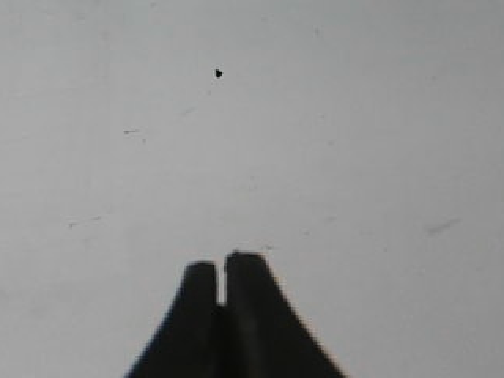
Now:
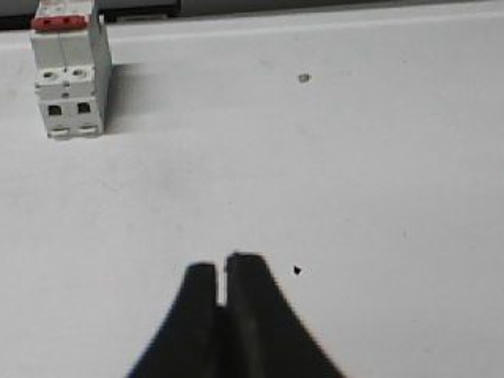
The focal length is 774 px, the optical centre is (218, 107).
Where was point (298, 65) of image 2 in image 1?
out of view
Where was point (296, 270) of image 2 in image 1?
[218, 73]
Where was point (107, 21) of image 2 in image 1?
out of view
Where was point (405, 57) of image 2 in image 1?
out of view
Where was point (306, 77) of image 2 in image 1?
out of view
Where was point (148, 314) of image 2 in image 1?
[84, 124]
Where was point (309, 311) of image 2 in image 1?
[229, 113]
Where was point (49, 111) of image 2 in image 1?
out of view
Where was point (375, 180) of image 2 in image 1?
out of view
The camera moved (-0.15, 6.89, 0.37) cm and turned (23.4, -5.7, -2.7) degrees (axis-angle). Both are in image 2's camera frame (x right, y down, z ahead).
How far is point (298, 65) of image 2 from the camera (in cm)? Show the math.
Match in image 1: out of view, so can't triangulate
Estimated depth ~ 53.1 cm
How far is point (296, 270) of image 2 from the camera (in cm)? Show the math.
Match in image 1: (218, 73)
Lens distortion: small
With the camera's turn undone = (218, 73) rotated by (-23.4, 5.7, 2.7) degrees = (293, 405)
Shift in y = 405 - 270 = 135 px
Pixels from centre = 405 - 107 = 298 px
Depth = (focal length * move down - pixels from centre * move ahead) / shift = (774 * 6.89 - 298 * 0.37) / 135 = (5332.86 - 110.26) / 135 = 5222.6 / 135 = 38.7 cm
